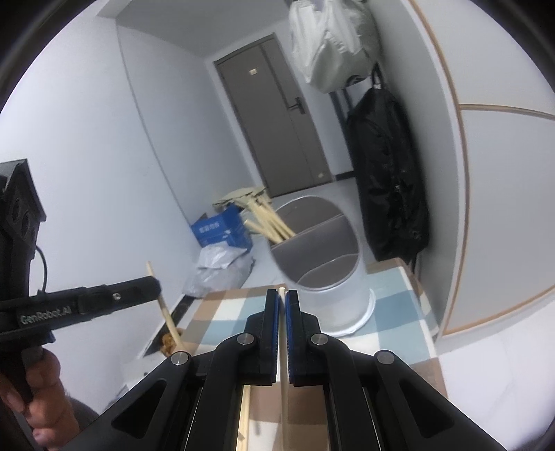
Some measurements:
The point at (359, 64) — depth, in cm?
30.2 cm
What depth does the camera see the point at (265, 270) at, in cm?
132.4 cm
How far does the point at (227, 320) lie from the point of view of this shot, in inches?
15.6 in
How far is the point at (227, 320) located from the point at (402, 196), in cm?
45.5 cm
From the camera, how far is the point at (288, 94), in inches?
80.4 in
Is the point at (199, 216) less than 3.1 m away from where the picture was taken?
yes
